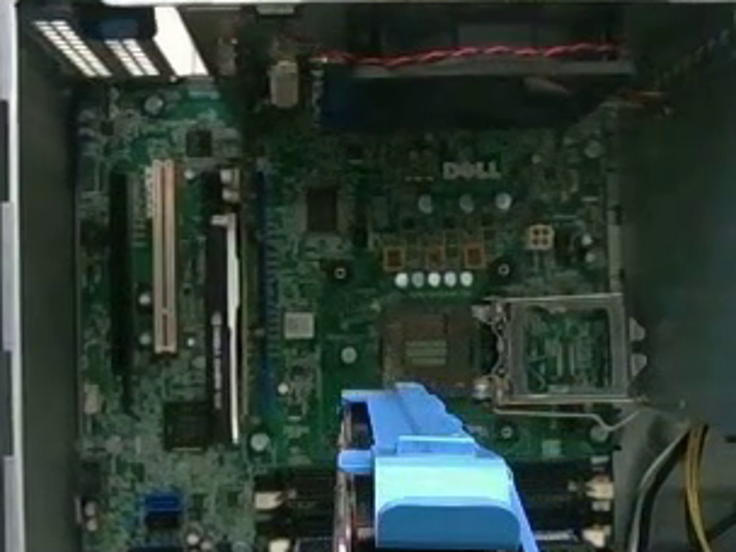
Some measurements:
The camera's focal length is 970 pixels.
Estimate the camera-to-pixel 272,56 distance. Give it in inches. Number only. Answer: 15.9
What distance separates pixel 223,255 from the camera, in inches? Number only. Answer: 14.6
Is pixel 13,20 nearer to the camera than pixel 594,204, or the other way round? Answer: pixel 13,20
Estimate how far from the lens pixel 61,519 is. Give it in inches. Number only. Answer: 15.8
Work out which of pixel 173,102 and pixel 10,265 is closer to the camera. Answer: pixel 10,265
